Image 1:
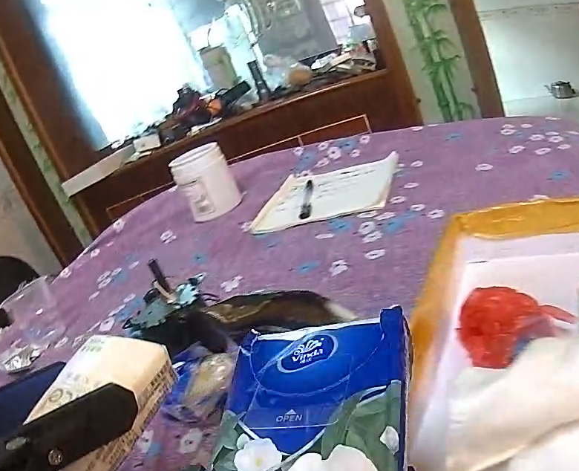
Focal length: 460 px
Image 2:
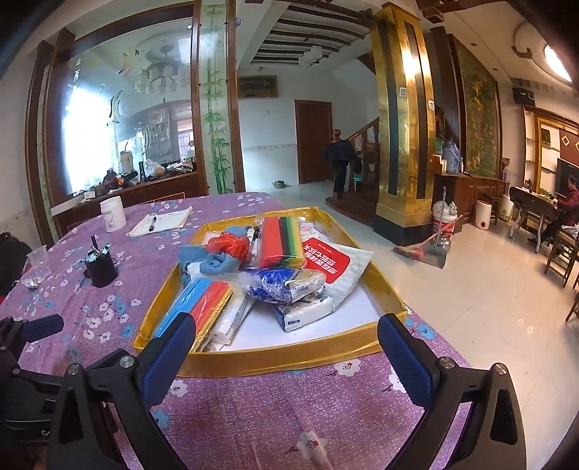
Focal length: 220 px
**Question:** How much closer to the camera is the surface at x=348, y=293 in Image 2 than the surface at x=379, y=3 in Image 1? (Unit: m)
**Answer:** 0.941

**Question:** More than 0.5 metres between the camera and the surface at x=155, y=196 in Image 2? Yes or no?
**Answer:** Yes.

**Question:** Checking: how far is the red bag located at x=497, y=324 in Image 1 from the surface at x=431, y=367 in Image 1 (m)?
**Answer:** 0.045

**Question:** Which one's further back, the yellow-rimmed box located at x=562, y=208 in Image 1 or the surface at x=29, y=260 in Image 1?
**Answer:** surface at x=29, y=260 in Image 1

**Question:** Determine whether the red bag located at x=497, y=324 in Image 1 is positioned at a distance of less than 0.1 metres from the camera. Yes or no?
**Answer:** No.

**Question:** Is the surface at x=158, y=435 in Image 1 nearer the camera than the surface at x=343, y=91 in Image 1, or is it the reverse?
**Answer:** surface at x=158, y=435 in Image 1

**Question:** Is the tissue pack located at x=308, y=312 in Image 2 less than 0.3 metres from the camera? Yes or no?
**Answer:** Yes.

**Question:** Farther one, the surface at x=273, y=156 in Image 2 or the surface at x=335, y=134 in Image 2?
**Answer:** surface at x=273, y=156 in Image 2

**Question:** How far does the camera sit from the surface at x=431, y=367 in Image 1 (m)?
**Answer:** 0.235

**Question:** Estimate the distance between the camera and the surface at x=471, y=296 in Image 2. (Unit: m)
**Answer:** 1.215

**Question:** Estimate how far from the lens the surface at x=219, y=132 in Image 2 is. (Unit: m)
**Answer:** 1.322

